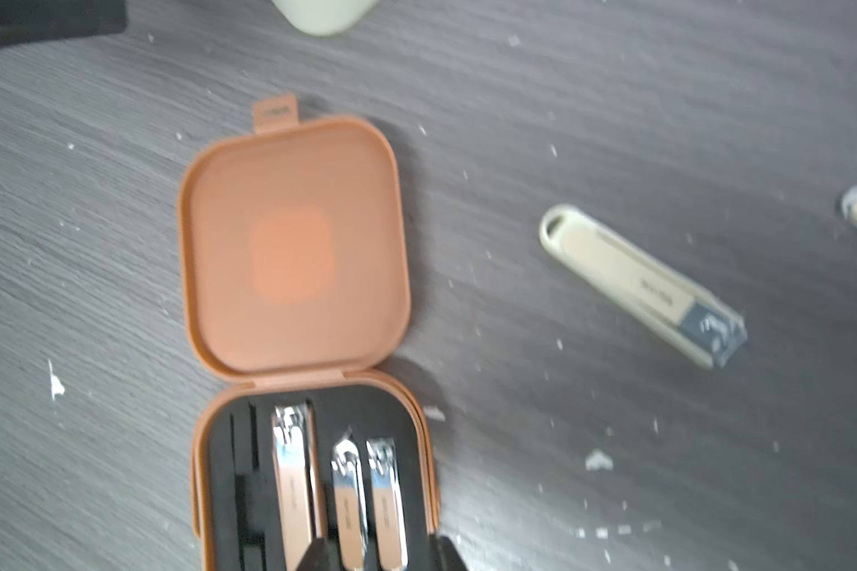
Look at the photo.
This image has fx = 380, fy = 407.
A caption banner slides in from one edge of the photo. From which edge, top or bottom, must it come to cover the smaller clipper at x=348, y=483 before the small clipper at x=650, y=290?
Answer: bottom
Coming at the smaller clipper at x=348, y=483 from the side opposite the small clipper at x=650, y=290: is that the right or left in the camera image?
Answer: left
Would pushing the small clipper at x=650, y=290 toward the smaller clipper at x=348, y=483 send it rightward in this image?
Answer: no
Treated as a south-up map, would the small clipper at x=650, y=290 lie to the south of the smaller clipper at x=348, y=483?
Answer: yes
